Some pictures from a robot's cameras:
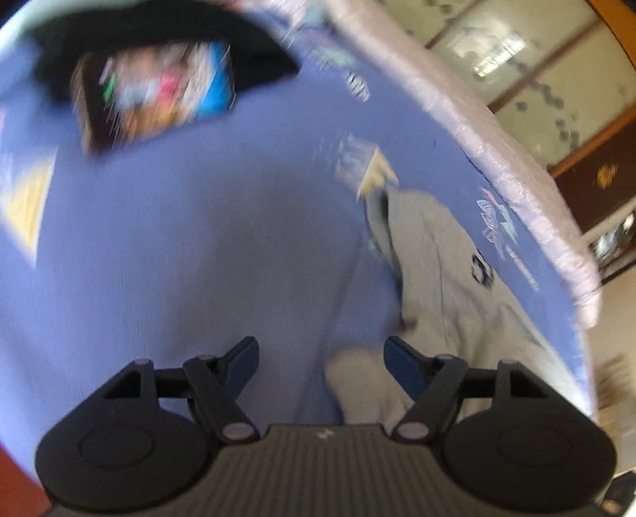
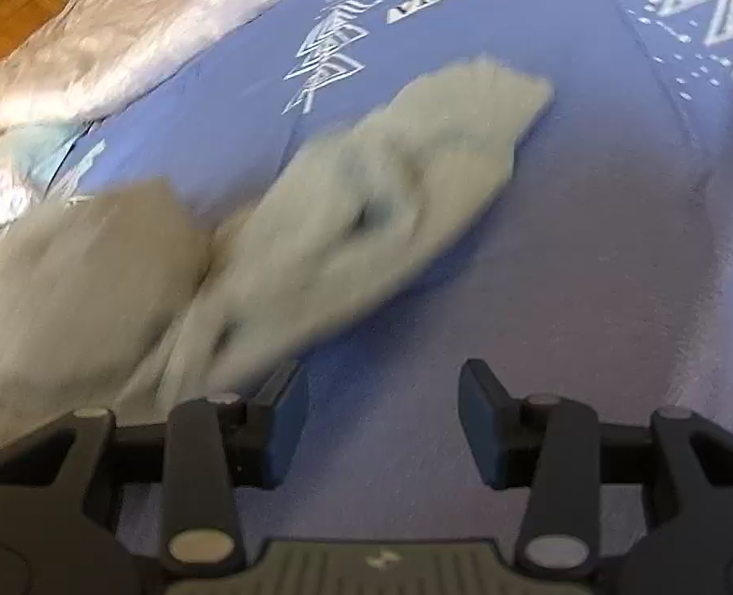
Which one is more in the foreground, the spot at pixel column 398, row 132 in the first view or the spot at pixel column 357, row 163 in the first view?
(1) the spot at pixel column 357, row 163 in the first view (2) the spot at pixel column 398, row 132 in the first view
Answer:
1
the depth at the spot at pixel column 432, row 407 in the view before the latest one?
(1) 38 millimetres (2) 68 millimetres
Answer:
2
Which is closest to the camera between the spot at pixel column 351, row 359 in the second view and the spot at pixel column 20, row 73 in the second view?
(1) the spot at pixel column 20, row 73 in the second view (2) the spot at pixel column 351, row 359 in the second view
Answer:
2
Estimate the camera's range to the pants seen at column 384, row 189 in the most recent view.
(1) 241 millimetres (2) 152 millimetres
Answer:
1
